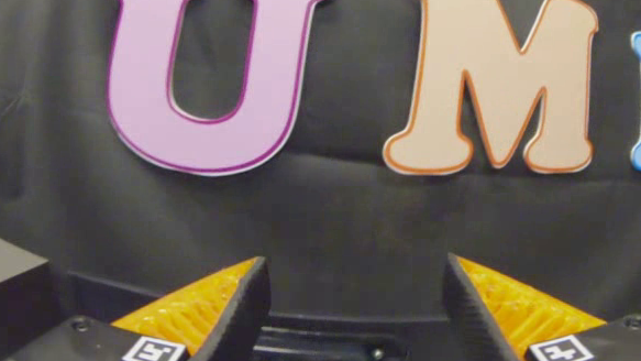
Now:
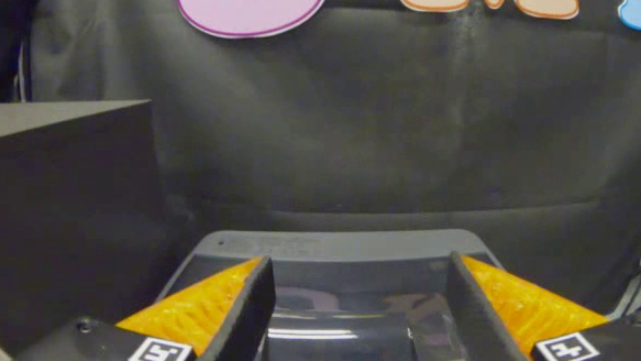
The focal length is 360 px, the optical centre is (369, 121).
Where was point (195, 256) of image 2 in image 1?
out of view
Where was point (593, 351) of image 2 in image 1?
on the gripper
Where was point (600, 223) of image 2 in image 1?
hidden
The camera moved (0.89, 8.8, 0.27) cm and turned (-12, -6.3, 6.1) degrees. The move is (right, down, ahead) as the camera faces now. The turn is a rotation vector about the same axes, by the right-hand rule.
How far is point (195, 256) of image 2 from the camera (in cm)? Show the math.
In image 1: out of view, so can't triangulate
Depth by eye: about 35.8 cm
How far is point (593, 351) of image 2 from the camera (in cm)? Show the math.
In image 1: it moves with the camera, so can't triangulate
Depth by eye: about 5.5 cm
